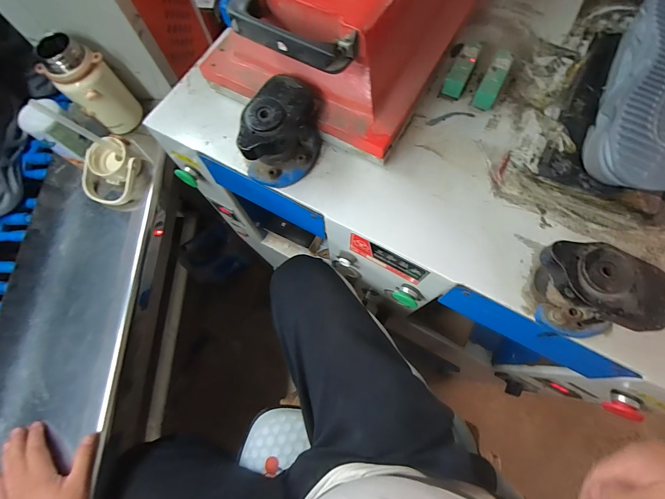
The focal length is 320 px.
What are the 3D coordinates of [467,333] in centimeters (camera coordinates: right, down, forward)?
(30.3, 18.7, 71.3)

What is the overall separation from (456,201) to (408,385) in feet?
0.819

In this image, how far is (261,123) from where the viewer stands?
0.373 metres

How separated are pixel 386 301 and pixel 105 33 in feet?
2.356

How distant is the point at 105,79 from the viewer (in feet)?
1.844

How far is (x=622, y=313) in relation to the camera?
0.967 feet

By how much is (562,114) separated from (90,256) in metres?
0.793

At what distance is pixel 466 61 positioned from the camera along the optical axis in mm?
438

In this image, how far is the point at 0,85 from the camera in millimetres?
627

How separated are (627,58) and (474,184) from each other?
24.5 cm

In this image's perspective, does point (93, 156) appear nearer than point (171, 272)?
Yes

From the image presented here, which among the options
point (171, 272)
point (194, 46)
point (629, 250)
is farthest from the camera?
point (171, 272)

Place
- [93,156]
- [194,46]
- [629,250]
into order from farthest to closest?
[194,46]
[93,156]
[629,250]

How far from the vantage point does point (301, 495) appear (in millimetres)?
393

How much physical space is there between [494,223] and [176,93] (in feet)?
1.593

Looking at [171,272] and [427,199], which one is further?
[171,272]

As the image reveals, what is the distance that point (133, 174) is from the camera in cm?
58.1

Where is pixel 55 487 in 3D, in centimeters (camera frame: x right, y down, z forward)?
(-37.4, 32.0, 43.0)

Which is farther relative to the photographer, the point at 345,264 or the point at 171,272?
the point at 171,272

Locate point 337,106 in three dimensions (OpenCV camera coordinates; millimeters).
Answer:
(6, -180, 401)

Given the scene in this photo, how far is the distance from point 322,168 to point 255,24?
0.570 ft

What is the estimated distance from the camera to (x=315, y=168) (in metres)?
0.433

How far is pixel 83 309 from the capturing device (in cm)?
54.4
